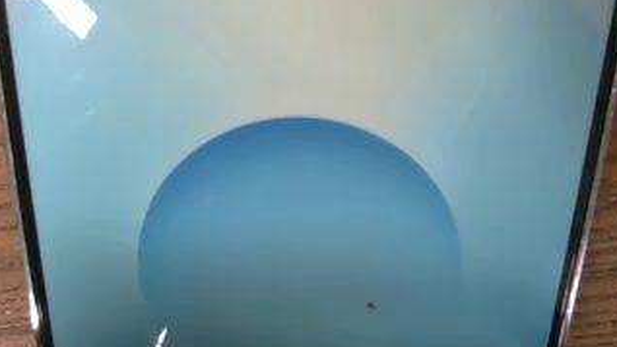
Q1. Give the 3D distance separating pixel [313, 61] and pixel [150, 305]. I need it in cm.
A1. It comes to 4.0 cm.

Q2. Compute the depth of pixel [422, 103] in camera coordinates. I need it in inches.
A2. I'd say 3.0 in.

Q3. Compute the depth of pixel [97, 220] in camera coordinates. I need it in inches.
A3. About 3.2 in.

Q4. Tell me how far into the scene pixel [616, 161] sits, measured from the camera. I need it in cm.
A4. I'd estimate 8.3 cm.

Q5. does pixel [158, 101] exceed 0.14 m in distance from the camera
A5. no

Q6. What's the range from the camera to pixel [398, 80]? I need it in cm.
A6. Its depth is about 7.4 cm.

